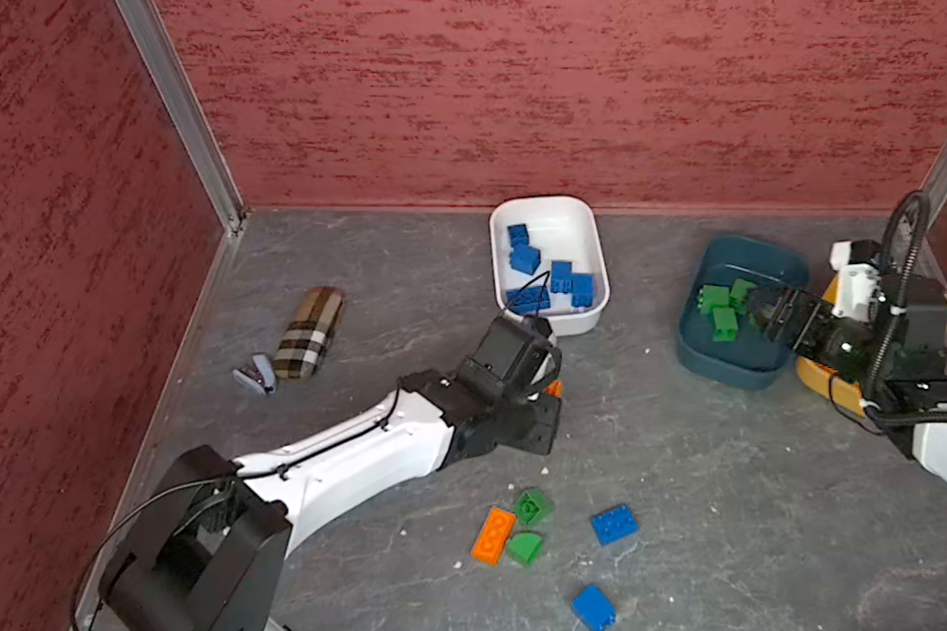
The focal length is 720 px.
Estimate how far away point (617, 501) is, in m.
0.917
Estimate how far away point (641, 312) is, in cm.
111.0
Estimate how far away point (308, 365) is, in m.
1.016
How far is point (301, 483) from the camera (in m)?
0.490
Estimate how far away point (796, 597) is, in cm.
85.2
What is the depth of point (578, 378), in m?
1.037
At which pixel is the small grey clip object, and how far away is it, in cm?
(258, 378), 100.9 cm
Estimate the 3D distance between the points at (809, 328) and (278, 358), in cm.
71.5
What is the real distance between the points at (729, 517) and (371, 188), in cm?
77.4
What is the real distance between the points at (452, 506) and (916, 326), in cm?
57.7
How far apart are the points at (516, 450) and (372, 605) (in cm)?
26.1
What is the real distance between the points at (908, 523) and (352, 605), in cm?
68.5
